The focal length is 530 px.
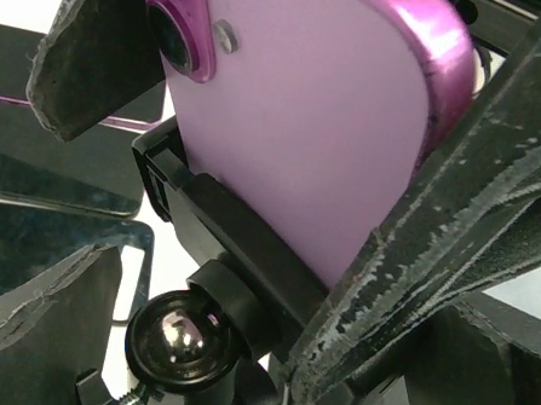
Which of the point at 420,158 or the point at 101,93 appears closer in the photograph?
the point at 420,158

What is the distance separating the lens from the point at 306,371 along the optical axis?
0.080 meters

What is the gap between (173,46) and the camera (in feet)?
0.334

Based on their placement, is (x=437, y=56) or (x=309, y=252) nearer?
(x=437, y=56)

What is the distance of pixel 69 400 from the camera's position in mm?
88

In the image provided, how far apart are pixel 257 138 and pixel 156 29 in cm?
3.0

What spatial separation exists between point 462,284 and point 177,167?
3.33 inches

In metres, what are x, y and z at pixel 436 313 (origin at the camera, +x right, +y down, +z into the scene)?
(0.032, 0.021, 0.102)

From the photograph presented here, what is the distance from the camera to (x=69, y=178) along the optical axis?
35.7cm

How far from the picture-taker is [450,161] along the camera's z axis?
6.5 centimetres

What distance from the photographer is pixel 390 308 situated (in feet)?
0.247

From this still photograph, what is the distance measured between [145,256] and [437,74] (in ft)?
1.015

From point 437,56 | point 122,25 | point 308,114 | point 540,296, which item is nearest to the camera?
point 437,56

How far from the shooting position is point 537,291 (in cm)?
42.9

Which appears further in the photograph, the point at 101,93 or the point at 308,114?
the point at 101,93

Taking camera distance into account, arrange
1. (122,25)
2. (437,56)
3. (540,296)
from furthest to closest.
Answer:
(540,296) → (122,25) → (437,56)

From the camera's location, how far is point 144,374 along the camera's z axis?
0.387ft

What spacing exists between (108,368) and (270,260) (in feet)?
0.135

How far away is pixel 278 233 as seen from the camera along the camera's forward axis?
4.75 inches

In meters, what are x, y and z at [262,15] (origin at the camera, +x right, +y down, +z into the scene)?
(-0.001, -0.028, 0.079)

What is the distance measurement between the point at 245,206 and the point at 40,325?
0.055 m

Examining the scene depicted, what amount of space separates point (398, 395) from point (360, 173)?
2.13 inches

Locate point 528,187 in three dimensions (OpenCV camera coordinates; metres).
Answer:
(0.035, -0.002, 0.073)
